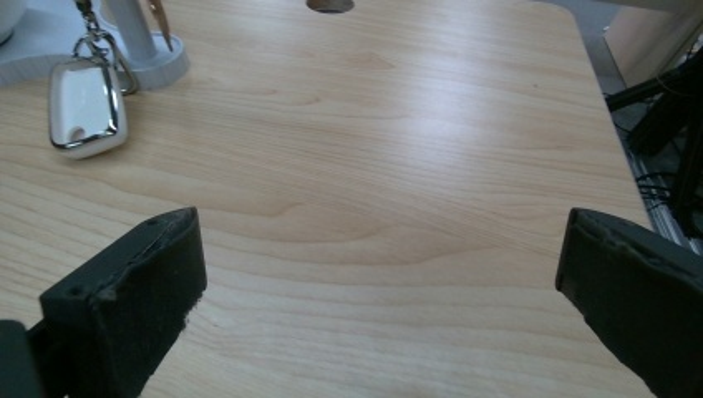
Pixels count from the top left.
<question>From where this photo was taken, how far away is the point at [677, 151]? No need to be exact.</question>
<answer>~1201mm</answer>
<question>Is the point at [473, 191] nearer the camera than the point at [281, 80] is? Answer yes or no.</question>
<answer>Yes</answer>
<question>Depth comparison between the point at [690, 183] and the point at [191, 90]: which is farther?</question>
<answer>The point at [690, 183]</answer>
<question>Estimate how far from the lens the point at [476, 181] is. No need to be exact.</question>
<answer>~220mm</answer>
